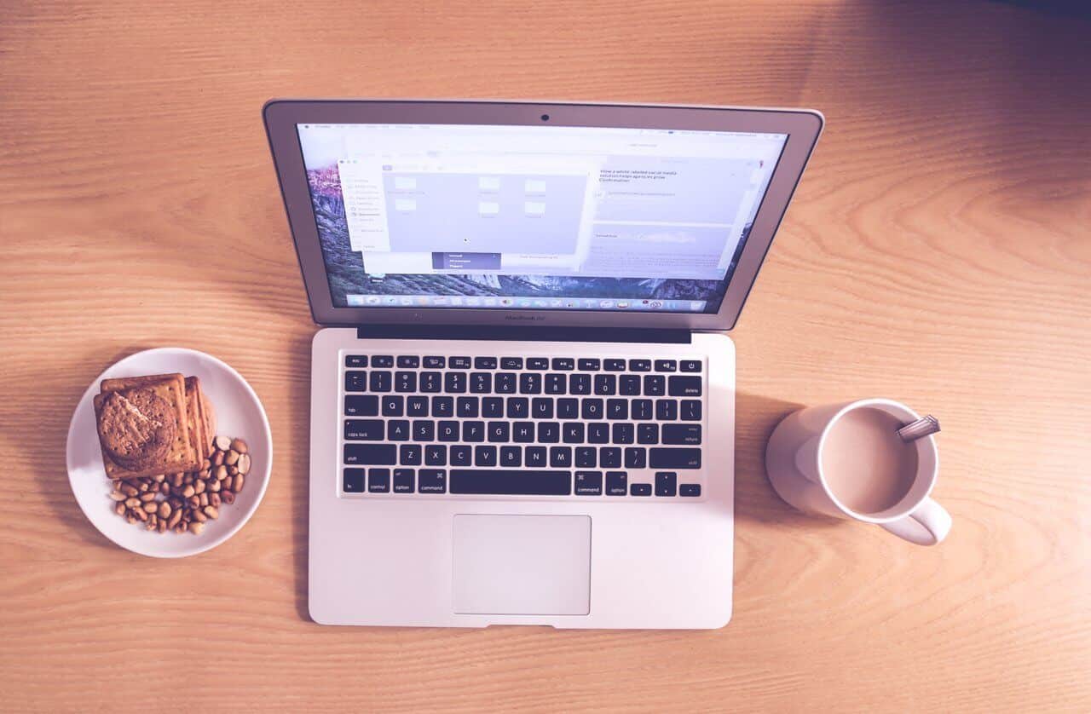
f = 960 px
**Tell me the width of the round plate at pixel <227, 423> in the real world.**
It's about 6.0 in across.

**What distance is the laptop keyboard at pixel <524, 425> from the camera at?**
Around 27.9 in.

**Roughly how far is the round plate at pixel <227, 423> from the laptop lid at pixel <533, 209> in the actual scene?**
approx 11.3 in

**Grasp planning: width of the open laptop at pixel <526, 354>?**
Just about 12.1 in.

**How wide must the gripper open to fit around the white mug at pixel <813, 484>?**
3.5 in

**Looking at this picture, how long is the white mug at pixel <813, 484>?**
5.4 in, roughly.

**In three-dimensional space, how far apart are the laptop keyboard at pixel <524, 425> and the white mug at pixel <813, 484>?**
About 8.3 in apart.

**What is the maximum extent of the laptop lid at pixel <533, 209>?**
Roughly 12.7 in at its longest.

